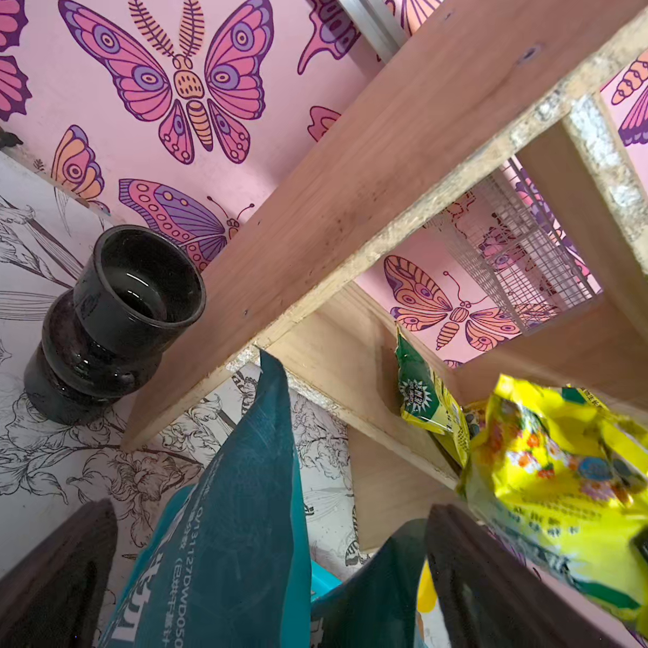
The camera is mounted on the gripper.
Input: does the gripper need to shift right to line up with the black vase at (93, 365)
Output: no
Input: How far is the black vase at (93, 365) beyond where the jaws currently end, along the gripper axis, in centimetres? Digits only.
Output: 18
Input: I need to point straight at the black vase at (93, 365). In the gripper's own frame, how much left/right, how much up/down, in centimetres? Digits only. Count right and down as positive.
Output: (-14, 8)
